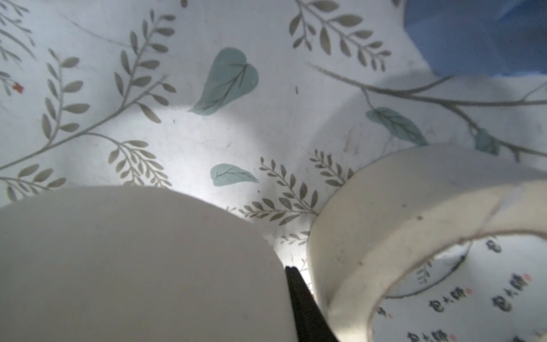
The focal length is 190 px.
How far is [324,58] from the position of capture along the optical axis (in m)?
0.079

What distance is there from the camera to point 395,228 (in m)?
0.067

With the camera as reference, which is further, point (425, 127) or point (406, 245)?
point (425, 127)

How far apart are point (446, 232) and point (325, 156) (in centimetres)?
5.0

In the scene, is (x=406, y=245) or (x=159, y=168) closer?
(x=406, y=245)

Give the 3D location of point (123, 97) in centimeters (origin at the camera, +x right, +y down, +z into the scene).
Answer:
(-6.2, -2.9, 8.5)

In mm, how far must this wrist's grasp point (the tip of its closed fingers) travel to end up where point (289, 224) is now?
27

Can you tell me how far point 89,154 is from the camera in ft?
0.305

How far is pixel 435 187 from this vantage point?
0.068m

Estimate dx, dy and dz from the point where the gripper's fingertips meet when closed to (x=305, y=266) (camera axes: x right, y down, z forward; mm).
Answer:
(24, 4, 20)

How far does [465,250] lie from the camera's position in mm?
112

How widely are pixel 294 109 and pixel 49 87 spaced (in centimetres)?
10.7

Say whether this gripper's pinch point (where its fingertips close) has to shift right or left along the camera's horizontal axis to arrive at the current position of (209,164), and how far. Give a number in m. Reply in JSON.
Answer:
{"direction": "left", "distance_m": 0.028}

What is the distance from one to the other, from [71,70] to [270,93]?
8.4 cm

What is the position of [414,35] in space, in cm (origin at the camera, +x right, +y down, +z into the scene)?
(5.8, -4.8, 7.5)

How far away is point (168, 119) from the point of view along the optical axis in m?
0.088

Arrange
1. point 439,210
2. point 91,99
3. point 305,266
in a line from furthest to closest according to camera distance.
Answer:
point 305,266 > point 91,99 > point 439,210

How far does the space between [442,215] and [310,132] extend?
5.5 centimetres

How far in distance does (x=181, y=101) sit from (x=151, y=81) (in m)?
0.014

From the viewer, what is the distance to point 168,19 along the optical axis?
0.246 ft

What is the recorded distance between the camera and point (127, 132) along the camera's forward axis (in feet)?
0.294

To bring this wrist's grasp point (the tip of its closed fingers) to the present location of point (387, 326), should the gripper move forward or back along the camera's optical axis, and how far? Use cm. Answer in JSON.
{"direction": "forward", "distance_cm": 2.8}

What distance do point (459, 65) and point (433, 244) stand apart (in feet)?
0.202

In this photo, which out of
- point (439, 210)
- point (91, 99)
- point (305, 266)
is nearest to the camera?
point (439, 210)

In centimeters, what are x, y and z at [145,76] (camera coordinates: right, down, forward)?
(-5.1, -3.6, 8.2)

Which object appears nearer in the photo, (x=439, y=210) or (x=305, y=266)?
(x=439, y=210)

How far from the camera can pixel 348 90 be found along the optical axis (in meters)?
0.083
